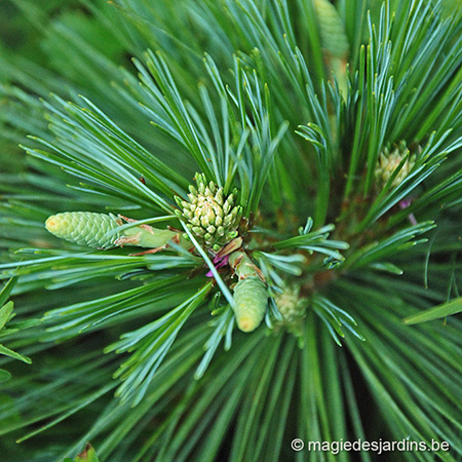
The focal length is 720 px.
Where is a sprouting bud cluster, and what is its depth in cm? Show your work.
Pixel: (210, 214)
Edges: (195, 176), (227, 242)
Size in pixels = sqrt((227 - 195)**2 + (242 - 176)**2) = 73 px
Physical size ~ 2.1 cm
Depth = focal length * physical size / size in pixels = 720 * 2.1 / 73 = 20.7 cm
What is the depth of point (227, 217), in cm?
20.1
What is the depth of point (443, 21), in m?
0.212
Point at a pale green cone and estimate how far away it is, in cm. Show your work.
Pixel: (108, 231)
Edges: (45, 223), (189, 244)
Size in pixels = sqrt((189 - 45)**2 + (244 - 223)**2) = 146 px
Physical size ~ 3.9 cm
Depth = focal length * physical size / size in pixels = 720 * 3.9 / 146 = 19.2 cm
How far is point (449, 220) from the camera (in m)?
0.257
